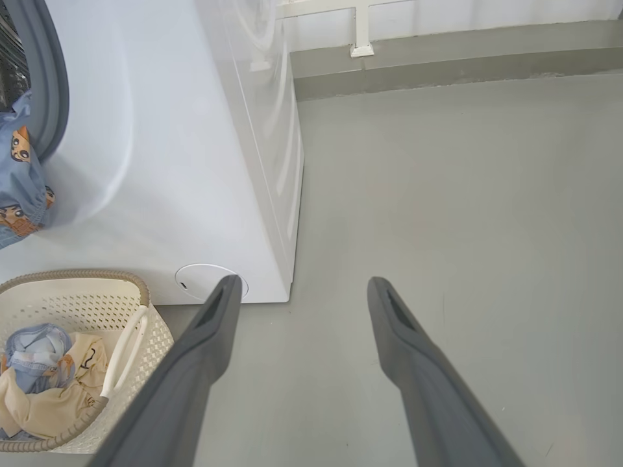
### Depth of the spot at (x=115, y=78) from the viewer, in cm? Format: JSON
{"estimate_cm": 25.0}

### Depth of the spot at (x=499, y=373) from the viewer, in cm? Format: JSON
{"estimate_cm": 39.5}

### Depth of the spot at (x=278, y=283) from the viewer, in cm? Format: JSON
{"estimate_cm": 44.6}

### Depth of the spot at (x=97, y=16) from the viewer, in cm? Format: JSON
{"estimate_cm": 21.9}

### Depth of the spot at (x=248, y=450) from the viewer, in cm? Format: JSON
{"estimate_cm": 37.4}

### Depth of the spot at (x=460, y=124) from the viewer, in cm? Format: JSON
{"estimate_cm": 77.3}

